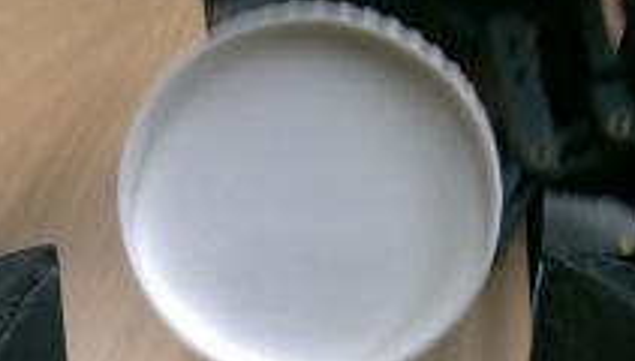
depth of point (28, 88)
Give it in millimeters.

355 mm.

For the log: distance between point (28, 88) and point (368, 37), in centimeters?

27.1 cm.

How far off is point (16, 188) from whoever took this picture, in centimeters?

29.4 cm.

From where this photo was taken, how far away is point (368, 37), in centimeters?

14.8 cm.

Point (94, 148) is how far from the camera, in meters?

0.333 m.

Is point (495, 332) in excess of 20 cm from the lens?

Yes.

